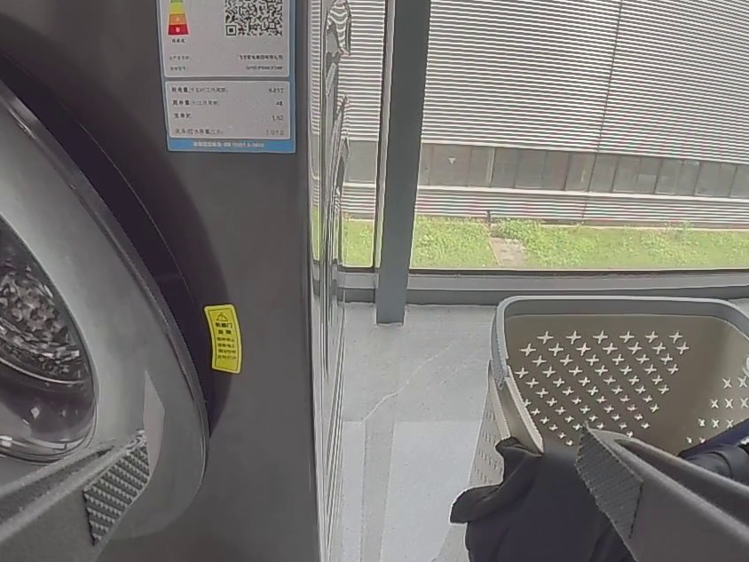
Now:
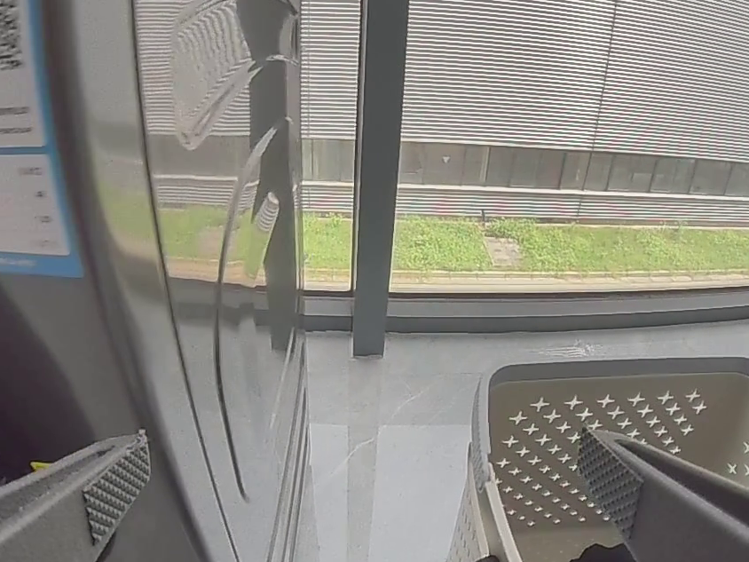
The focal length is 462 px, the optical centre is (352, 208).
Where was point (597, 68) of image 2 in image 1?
[603, 71]
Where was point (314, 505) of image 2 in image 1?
[348, 447]
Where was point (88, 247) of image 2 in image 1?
[300, 134]
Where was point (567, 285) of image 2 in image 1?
[570, 264]
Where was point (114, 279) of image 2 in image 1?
[309, 155]
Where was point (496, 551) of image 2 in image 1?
[516, 432]
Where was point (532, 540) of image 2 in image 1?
hidden
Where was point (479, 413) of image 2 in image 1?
[496, 337]
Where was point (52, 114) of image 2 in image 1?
[295, 60]
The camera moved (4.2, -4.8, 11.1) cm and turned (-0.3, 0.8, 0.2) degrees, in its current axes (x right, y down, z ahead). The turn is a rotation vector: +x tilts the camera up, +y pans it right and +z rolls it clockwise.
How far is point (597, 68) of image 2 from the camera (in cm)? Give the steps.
In image 1: (603, 71)
Lens distortion: too large to triangulate
Estimated depth ≈ 86.3 cm
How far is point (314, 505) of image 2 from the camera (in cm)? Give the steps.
In image 1: (348, 447)
Lens distortion: too large to triangulate
Estimated depth ≈ 62.9 cm
